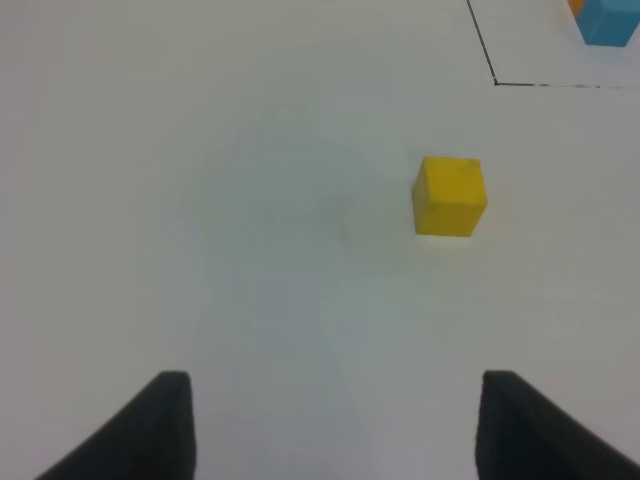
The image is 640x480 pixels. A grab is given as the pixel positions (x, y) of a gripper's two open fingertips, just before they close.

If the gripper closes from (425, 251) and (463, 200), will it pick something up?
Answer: No

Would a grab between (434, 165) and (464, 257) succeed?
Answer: Yes

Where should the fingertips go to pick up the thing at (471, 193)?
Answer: [[413, 175], [483, 236]]

